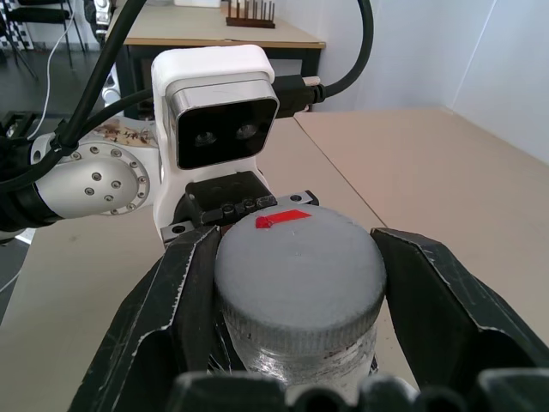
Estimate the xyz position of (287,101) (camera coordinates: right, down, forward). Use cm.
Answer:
(0.8, -4.7, 15.5)

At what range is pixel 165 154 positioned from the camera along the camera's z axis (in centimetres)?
15.1

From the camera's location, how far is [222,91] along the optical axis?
0.126m

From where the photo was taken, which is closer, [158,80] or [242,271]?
[242,271]

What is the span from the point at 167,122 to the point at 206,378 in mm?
106

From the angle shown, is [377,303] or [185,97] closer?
[377,303]

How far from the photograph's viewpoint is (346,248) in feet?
0.315

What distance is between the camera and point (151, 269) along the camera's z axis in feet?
0.233

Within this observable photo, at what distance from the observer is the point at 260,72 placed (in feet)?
0.437

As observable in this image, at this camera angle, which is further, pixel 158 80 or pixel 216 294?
pixel 158 80

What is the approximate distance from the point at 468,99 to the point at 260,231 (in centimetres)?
79.8

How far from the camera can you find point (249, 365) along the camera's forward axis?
0.092m

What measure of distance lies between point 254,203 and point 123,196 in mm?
111

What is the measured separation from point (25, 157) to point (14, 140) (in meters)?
0.017

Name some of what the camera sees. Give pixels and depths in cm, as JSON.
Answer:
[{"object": "lid", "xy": [298, 267], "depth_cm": 9.1}]

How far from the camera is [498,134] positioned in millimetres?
675

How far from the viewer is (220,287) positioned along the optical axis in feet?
0.289

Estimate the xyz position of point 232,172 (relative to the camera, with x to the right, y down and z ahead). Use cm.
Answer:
(-1.9, -1.7, 17.4)
